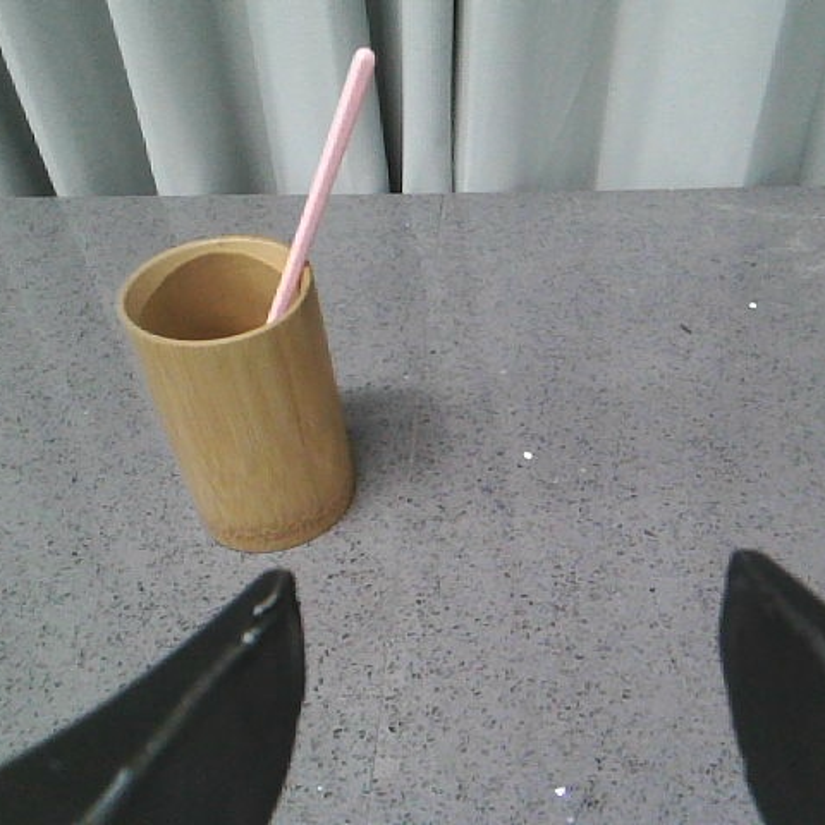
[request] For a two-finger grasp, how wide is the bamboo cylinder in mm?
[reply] roughly 74 mm
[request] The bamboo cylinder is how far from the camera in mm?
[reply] roughly 343 mm
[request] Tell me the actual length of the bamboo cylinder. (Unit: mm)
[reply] roughly 149 mm
